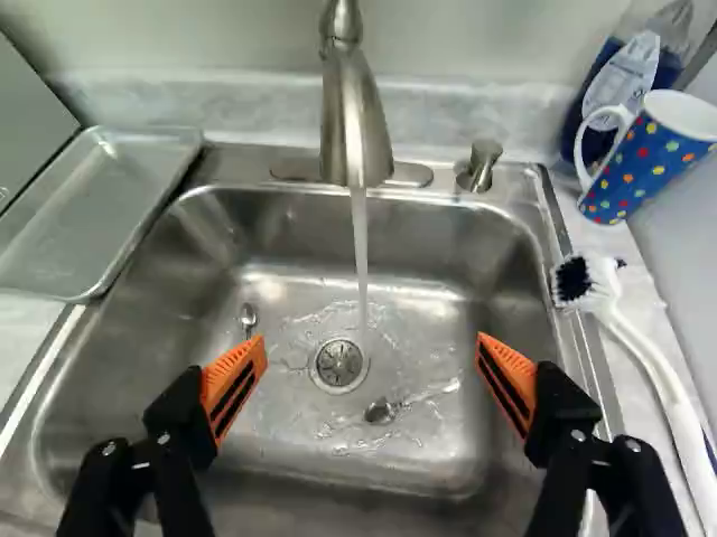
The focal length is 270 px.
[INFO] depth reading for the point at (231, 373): 0.139 m.
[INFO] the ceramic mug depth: 0.286 m.
